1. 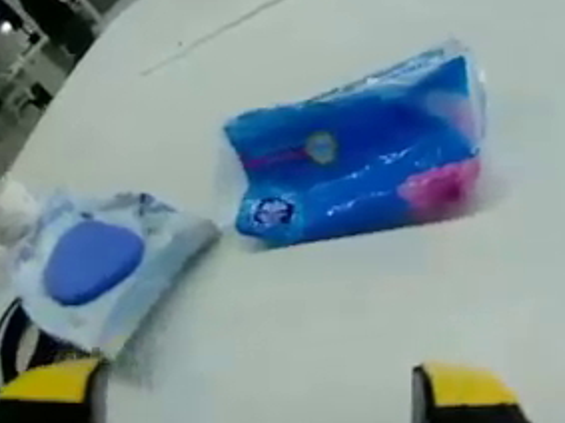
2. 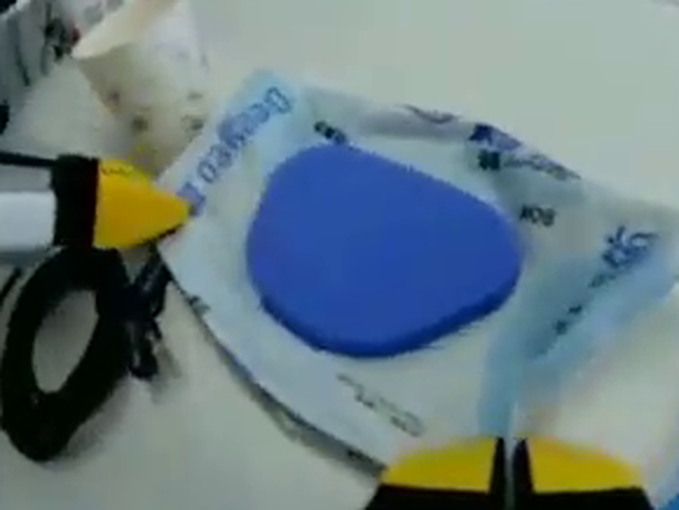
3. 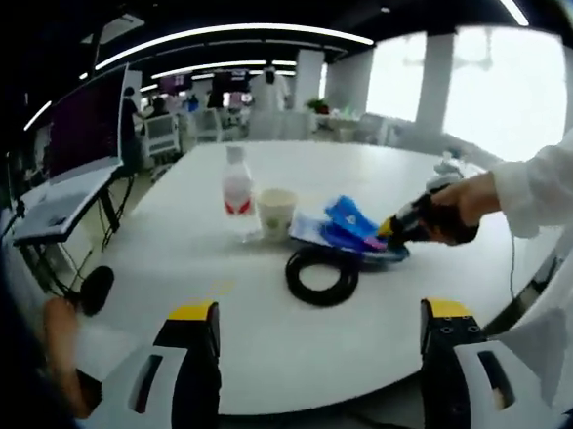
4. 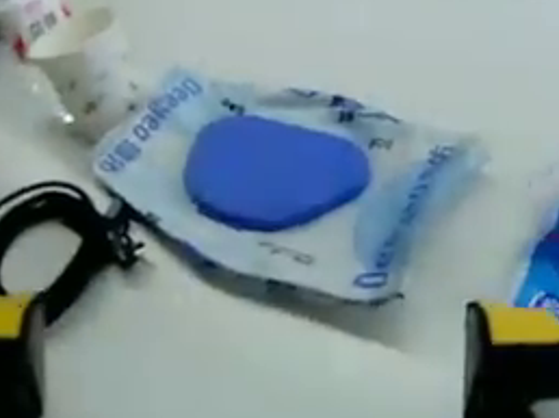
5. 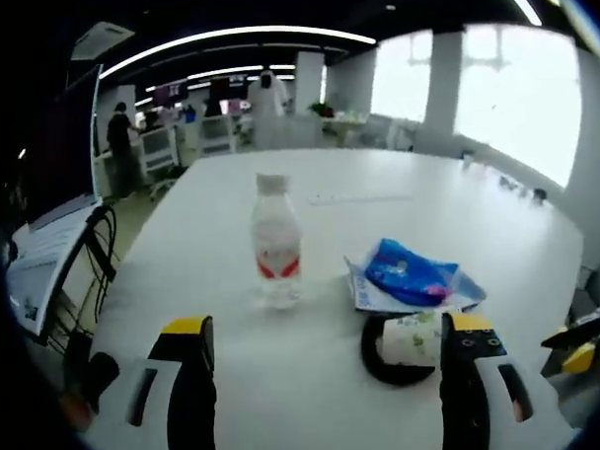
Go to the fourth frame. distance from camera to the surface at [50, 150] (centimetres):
32
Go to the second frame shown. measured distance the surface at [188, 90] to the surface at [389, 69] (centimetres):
11
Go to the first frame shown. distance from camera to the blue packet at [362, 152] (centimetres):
21
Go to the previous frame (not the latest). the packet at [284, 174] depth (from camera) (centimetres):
23
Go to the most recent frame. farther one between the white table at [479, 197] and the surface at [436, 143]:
surface at [436, 143]
